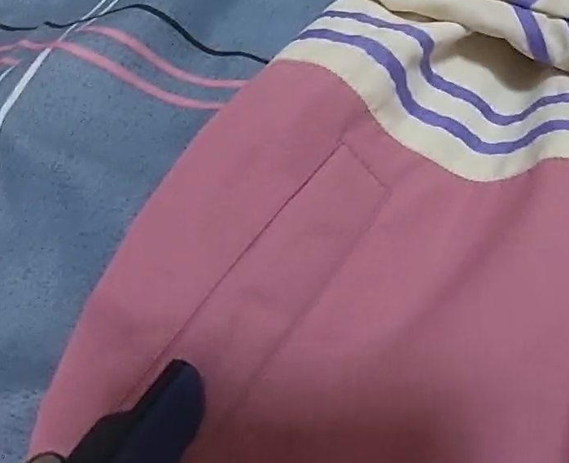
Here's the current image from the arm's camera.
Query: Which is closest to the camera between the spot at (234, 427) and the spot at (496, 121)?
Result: spot at (234, 427)
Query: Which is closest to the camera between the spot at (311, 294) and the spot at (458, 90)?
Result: spot at (311, 294)
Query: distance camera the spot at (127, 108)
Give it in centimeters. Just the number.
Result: 18.5
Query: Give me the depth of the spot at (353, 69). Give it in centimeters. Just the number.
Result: 17.6
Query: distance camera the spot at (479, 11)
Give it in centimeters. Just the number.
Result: 18.3
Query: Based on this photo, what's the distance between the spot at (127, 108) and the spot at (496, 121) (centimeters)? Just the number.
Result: 14.8
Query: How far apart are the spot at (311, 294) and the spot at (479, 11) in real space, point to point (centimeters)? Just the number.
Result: 13.7
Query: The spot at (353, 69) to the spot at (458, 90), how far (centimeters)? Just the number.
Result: 4.9
